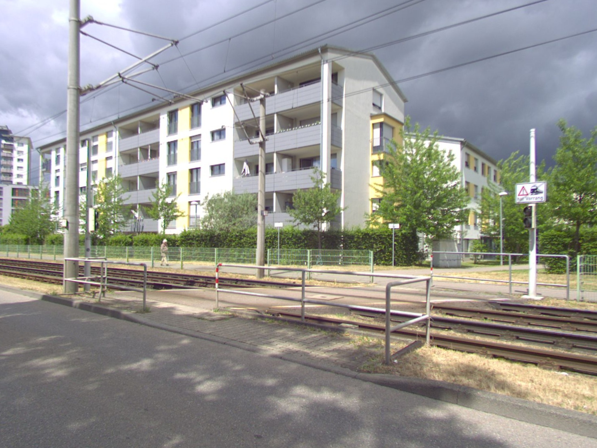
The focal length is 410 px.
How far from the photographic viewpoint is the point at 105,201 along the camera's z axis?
116ft

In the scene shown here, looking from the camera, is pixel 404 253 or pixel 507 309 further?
pixel 404 253

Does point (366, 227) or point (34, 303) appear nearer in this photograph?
point (34, 303)

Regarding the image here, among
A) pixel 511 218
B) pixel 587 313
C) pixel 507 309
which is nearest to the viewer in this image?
pixel 587 313

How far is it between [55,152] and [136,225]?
22.0 meters

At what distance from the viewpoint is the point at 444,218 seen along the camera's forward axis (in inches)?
916

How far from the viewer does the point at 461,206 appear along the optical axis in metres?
24.7

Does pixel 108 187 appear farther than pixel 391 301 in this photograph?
Yes

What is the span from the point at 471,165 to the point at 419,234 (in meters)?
21.8

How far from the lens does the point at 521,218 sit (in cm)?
3325

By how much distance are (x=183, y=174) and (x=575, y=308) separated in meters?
30.4

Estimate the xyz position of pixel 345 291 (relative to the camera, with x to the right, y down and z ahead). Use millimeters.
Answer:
(1334, 1879, 11826)

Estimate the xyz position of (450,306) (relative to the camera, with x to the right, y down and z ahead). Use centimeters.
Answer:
(336, 178, 933)

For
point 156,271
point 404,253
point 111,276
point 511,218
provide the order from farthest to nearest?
point 511,218
point 404,253
point 156,271
point 111,276

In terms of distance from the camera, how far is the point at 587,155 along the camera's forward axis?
1756 centimetres

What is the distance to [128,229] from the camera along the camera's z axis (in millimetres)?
39844

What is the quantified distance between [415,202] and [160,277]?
14437mm

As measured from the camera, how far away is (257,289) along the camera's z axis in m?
11.9

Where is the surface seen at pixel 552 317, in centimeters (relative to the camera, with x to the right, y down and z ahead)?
(528, 190, 892)

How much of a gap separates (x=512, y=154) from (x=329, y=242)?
21.4m

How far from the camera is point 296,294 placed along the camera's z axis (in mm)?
10988

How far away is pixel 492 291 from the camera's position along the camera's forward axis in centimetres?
1206

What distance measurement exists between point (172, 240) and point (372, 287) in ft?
67.4
